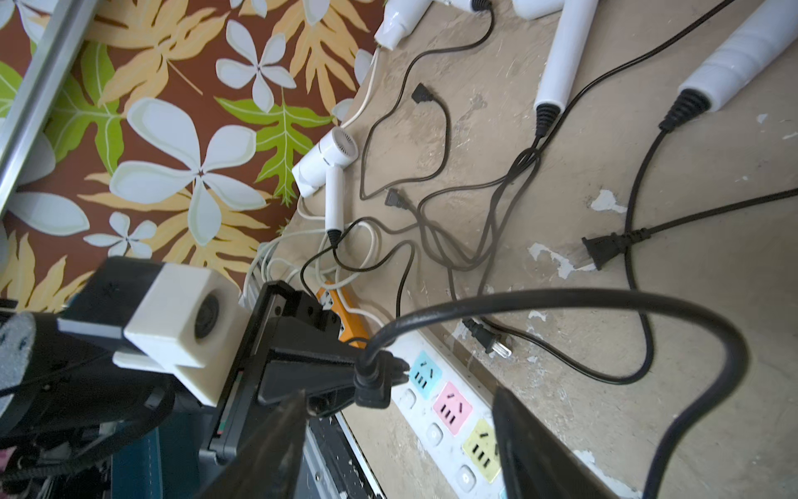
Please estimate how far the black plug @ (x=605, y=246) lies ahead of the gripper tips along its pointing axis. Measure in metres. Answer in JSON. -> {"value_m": 0.159}
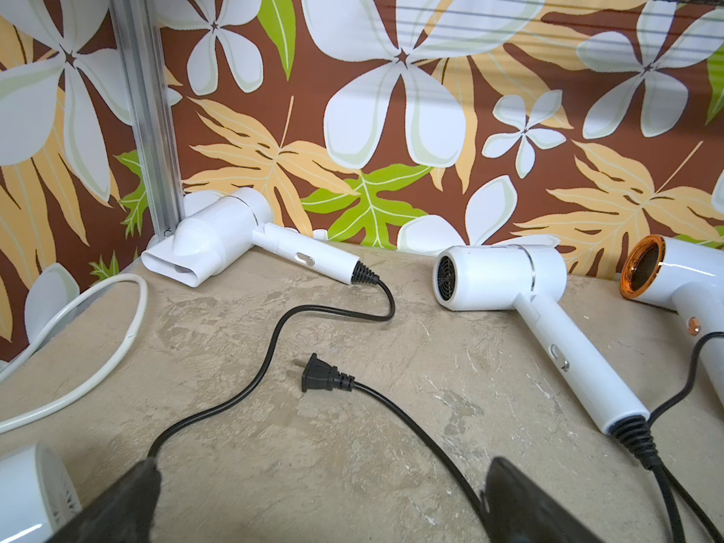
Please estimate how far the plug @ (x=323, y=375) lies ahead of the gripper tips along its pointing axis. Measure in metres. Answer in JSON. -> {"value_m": 0.144}
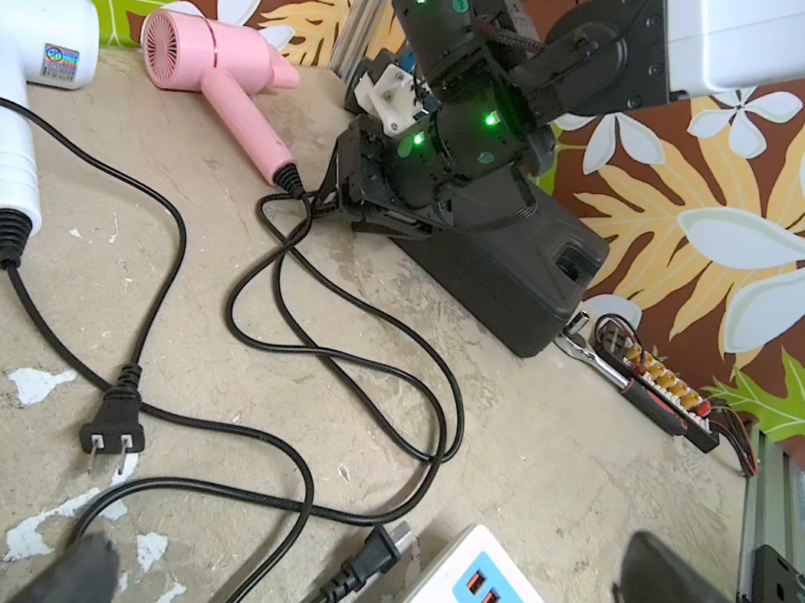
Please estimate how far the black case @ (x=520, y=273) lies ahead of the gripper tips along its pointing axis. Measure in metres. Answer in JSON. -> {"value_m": 0.345}
